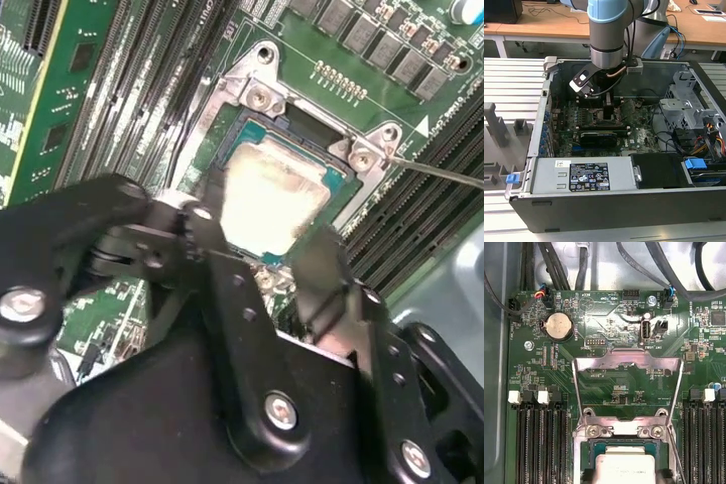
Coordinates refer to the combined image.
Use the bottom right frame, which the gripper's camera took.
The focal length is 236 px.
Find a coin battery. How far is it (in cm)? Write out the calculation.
Position in the image: (558, 325)
Opposite edges: (547, 315), (569, 338)
Size in the image = sqrt((569 - 547)**2 + (338 - 315)**2) = 32 px
Real size ~ 2.4 cm
Depth = focal length * real size / size in the image = 236 * 2.4 / 32 = 17.7 cm
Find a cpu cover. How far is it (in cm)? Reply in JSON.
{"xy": [617, 360], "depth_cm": 17.9}
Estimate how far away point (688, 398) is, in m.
0.17
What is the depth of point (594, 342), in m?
0.18
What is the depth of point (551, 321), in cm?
17.6
